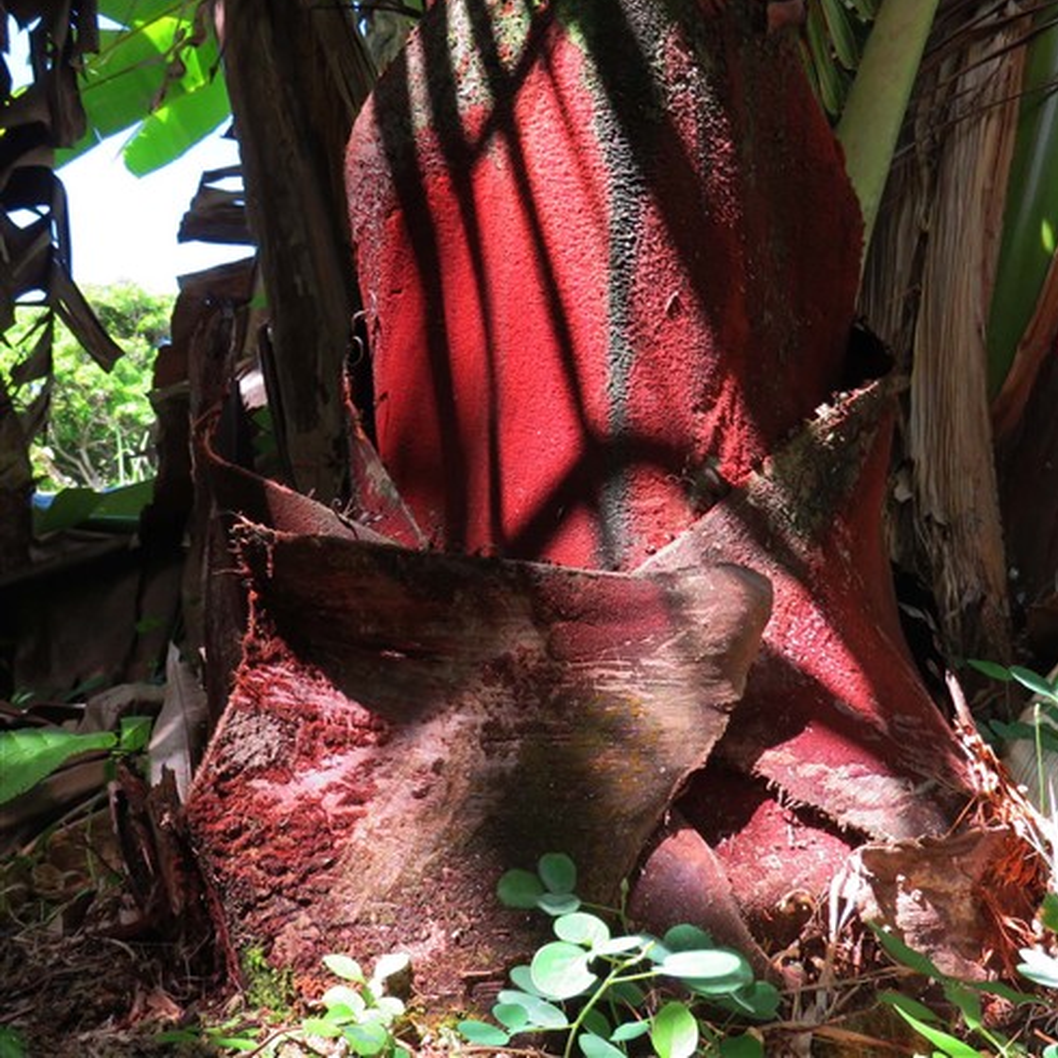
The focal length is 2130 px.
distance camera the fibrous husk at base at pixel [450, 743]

114.5 centimetres

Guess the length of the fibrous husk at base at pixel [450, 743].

33.0 centimetres

